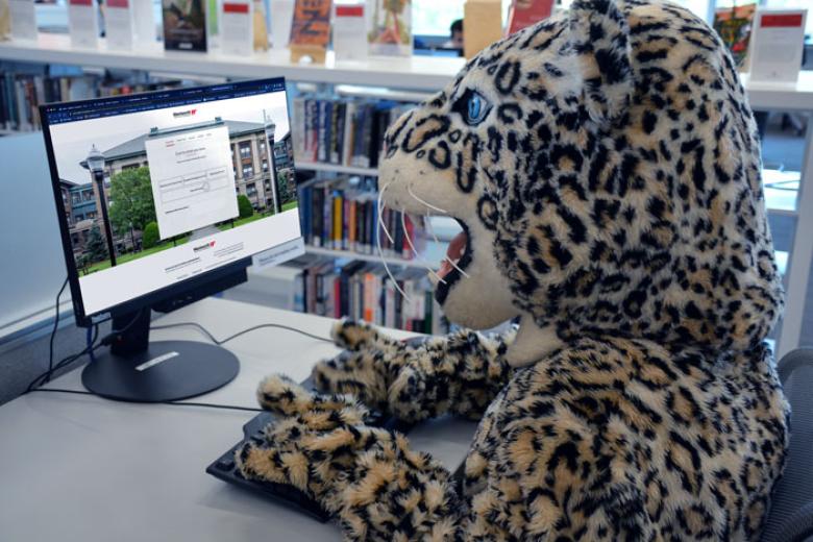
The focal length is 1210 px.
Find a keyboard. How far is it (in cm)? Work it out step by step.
Pixel: (281, 489)
Edges: (215, 476), (409, 428)
Span in pixels = √((409 − 215)² + (476 − 428)²) = 200 px
Physical span ≈ 26.4 cm
Depth = focal length × physical span / span in pixels = 1210 × 26.4 / 200 = 159.7 cm
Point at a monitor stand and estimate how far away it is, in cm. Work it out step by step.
Pixel: (155, 365)
Edges: (89, 363), (239, 369)
Span in pixels = √((239 − 89)² + (369 − 363)²) = 150 px
Physical span ≈ 23.6 cm
Depth = focal length × physical span / span in pixels = 1210 × 23.6 / 150 = 190.4 cm
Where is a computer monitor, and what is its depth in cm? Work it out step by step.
Pixel: (168, 219)
Edges: (124, 397), (202, 88)
Span in pixels = √((202 − 124)² + (397 − 88)²) = 319 px
Physical span ≈ 48.4 cm
Depth = focal length × physical span / span in pixels = 1210 × 48.4 / 319 = 183.6 cm
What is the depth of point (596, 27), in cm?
136.4
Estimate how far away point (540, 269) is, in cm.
141.4
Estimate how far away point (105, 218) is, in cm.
172.4
